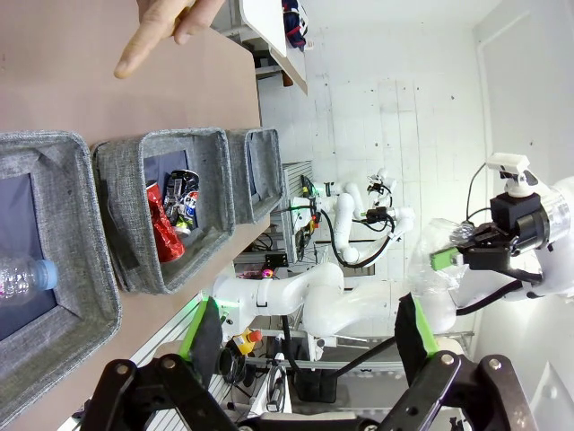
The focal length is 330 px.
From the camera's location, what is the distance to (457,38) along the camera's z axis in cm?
286.8

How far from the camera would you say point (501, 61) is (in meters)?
2.349

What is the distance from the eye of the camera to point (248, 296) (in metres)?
0.945

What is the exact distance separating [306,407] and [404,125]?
315.0cm

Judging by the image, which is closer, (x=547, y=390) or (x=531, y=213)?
(x=531, y=213)

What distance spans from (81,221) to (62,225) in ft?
0.123

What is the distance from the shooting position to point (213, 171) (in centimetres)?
63.8

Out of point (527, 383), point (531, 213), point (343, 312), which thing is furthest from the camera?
point (527, 383)

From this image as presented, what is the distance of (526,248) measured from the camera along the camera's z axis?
14.42 inches

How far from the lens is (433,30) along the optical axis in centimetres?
291.9

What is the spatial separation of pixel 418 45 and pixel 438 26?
0.339m

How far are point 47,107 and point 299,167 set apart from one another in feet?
7.321

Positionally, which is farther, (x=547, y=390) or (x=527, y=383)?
(x=527, y=383)

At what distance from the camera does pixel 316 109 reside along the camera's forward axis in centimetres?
346.0

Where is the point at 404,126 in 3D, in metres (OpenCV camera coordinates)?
(1.226, -1.025, 3.277)

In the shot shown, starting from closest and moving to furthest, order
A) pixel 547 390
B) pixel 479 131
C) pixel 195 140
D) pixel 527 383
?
pixel 195 140, pixel 547 390, pixel 527 383, pixel 479 131

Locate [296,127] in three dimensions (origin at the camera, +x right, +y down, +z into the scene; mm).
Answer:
(56, -1056, 3561)

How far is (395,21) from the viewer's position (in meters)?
2.927

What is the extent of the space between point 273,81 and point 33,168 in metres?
3.569

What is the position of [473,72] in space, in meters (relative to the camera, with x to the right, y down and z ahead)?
(1.991, -1.630, 2.922)

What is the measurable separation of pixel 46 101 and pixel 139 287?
289 millimetres

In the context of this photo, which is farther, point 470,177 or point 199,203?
point 470,177

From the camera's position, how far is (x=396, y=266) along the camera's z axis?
3.622 metres
